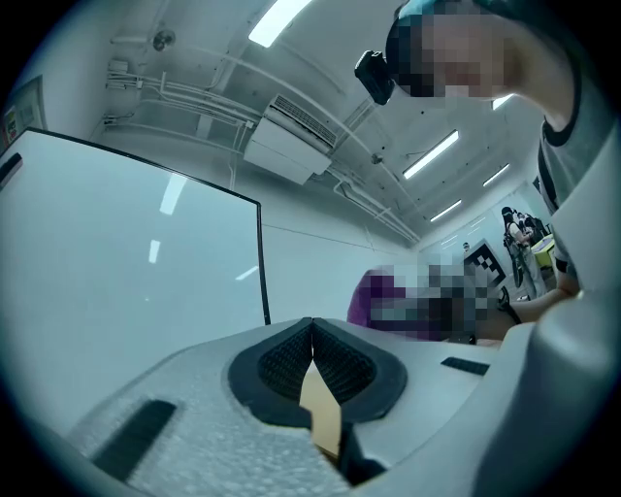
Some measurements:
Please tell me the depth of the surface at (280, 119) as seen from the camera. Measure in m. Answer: I'd say 1.20 m.
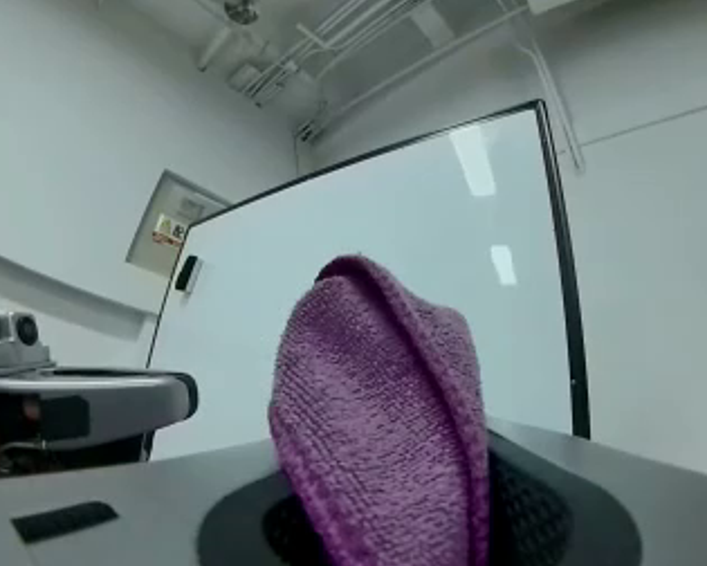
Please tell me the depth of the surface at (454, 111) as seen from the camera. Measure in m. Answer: I'd say 1.59 m.
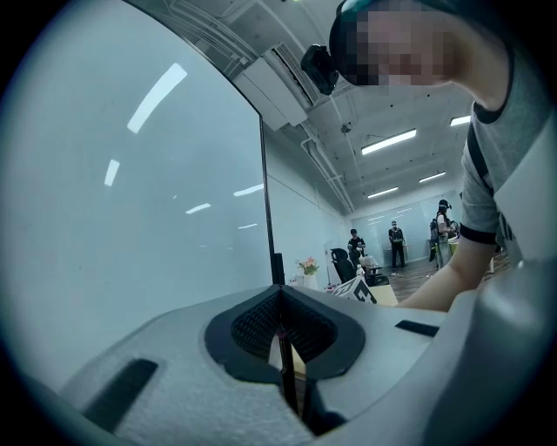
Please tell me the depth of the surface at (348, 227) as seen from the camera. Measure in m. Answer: I'd say 4.88 m.
